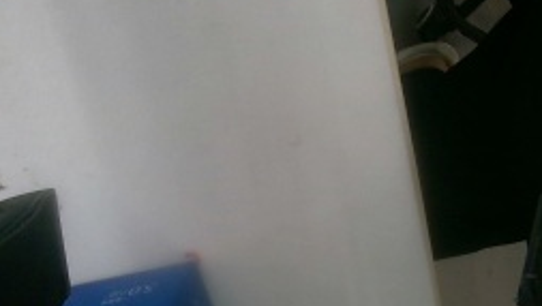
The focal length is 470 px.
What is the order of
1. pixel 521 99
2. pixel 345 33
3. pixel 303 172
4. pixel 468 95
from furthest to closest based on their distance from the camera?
pixel 468 95 → pixel 521 99 → pixel 303 172 → pixel 345 33

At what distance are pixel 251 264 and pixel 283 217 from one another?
0.04 m

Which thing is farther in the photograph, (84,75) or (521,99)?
(521,99)

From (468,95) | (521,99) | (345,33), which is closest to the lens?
(345,33)

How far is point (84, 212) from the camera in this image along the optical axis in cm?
29.7

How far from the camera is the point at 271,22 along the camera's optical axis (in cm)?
26.4

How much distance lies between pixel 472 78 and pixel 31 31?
360 millimetres

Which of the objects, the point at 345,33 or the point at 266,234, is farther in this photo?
the point at 266,234

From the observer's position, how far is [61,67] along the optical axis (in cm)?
27.5

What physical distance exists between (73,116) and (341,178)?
0.551 ft

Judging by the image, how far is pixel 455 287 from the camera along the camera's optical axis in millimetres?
1058

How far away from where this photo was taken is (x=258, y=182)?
286 mm

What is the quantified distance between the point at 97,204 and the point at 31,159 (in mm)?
51

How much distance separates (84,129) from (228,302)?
0.482 ft

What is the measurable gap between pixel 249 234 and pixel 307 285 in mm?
52

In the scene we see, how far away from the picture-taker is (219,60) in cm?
27.0

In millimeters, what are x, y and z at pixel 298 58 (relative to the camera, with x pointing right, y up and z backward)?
(15, 52, -267)

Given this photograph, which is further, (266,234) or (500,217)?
(500,217)

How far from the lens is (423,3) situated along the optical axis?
88.0 cm

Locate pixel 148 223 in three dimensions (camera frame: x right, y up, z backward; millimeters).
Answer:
(-80, -46, -296)

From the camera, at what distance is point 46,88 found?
278 mm

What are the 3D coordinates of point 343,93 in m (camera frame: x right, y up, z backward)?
(0.041, 0.034, -0.271)

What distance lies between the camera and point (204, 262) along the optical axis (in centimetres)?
30.1
